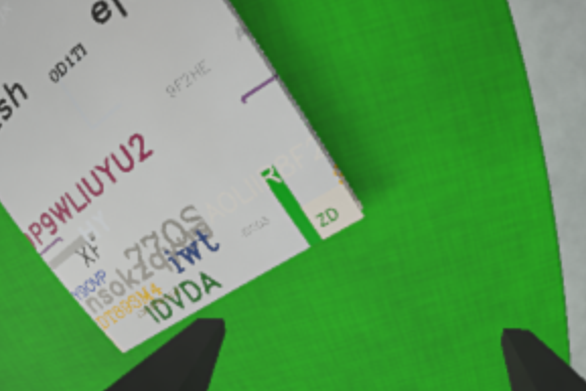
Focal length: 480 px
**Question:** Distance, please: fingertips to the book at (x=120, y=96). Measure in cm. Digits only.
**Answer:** 11.5

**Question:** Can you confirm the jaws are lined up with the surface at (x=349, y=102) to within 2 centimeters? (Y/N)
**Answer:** N

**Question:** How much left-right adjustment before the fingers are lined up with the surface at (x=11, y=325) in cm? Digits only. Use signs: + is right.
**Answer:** -18.0

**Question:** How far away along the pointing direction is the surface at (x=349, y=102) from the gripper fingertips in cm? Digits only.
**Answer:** 5.5

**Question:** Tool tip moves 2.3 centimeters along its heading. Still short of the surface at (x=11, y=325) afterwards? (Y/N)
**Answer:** Y

